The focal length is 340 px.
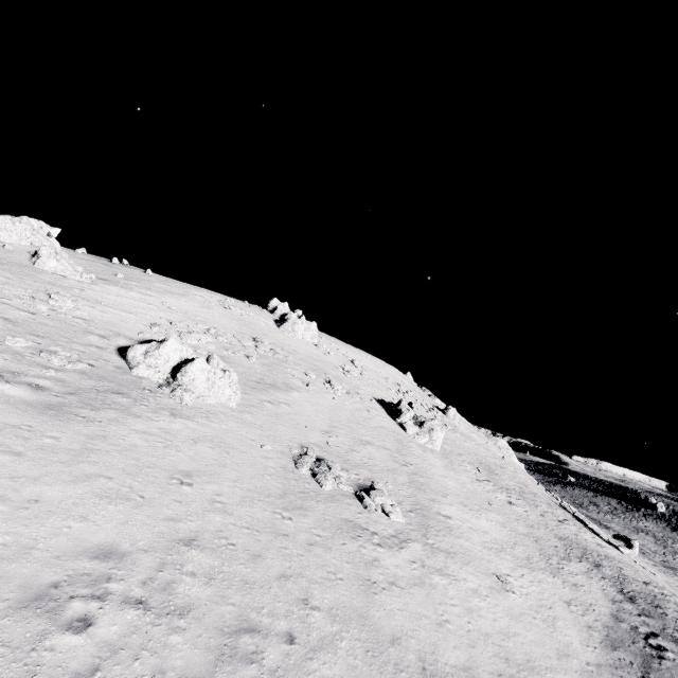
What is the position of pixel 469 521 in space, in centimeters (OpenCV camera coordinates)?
(895, 1250, 2319)

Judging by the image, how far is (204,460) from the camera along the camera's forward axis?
609 inches

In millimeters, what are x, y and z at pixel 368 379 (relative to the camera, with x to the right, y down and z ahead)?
(4165, 5831, 48469)

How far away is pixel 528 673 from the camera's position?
12.6m

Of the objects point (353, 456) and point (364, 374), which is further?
point (364, 374)

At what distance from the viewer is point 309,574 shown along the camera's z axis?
12.0 metres

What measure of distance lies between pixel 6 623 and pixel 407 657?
10626 mm

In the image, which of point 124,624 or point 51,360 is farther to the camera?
point 51,360

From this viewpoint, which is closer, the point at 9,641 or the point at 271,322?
the point at 9,641

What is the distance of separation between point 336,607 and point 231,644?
153 inches

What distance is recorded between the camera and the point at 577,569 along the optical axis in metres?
23.3

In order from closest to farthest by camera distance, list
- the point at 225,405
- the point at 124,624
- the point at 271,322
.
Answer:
the point at 124,624 < the point at 225,405 < the point at 271,322

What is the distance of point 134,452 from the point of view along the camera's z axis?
13695 millimetres

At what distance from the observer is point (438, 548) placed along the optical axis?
59.3 ft

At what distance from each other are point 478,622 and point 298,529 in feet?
27.4

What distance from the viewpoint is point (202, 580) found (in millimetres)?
9883

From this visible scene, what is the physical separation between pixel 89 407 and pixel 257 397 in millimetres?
11197

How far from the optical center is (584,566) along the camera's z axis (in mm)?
24109

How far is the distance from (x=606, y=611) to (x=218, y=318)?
129ft

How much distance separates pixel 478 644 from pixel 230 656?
32.2 feet

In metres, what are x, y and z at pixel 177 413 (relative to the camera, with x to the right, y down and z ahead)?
(-8.59, 3.97, 18.02)

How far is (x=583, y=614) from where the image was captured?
59.6 feet

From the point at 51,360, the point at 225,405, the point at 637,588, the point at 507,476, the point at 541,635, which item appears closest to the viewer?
the point at 541,635
